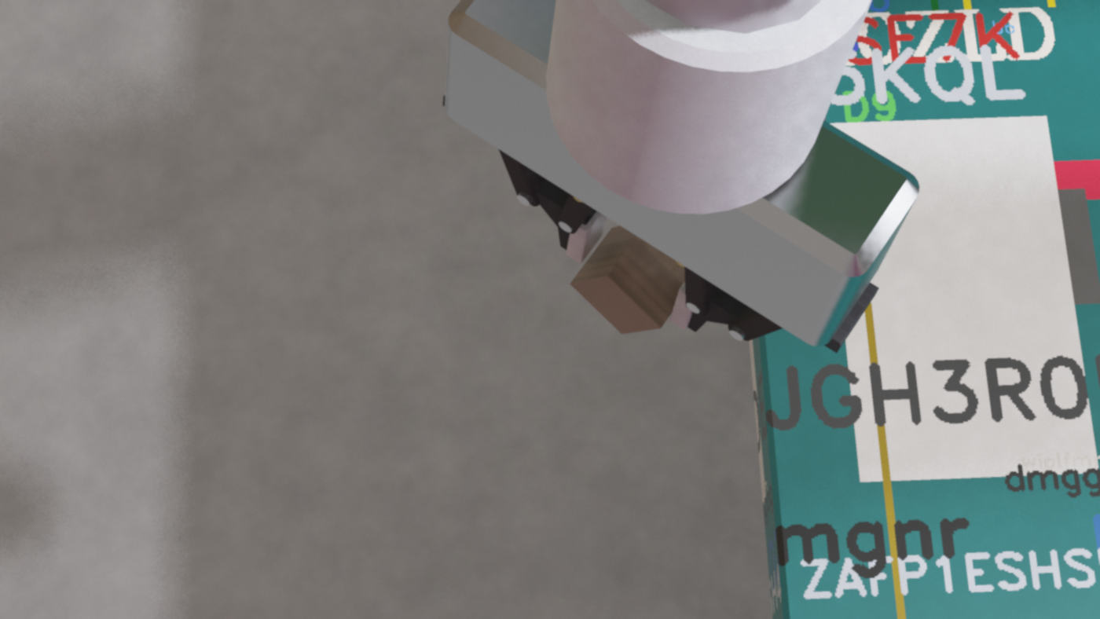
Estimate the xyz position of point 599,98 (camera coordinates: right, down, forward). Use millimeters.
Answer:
(11, -49, 453)

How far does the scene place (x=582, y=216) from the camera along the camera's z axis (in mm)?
573

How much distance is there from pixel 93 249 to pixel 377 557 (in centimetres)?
35.1

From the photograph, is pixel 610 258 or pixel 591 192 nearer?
pixel 591 192

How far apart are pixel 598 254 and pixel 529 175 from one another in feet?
0.134

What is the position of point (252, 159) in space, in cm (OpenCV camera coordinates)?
(-24.7, -12.4, 163.8)

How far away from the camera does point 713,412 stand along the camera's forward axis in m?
1.565

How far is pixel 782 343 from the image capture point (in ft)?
2.263

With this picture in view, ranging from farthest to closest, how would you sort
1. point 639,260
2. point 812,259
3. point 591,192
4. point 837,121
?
point 837,121 → point 639,260 → point 591,192 → point 812,259

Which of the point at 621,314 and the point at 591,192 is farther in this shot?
the point at 621,314

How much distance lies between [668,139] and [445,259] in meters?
1.163

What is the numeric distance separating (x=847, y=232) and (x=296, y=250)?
3.795 feet

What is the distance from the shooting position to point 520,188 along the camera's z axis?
1.917ft

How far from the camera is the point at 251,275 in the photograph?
1.601m

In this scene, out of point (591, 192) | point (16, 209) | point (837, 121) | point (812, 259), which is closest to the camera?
point (812, 259)

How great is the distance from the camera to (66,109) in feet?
5.419

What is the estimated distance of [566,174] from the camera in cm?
53.4

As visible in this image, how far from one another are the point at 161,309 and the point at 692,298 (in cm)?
107.7

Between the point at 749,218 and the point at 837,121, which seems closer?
the point at 749,218

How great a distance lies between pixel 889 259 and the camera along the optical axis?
2.301ft

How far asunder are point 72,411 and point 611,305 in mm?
1040

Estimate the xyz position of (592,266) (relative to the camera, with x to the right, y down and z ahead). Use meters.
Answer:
(0.013, -0.013, 0.601)

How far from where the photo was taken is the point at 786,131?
45.5cm
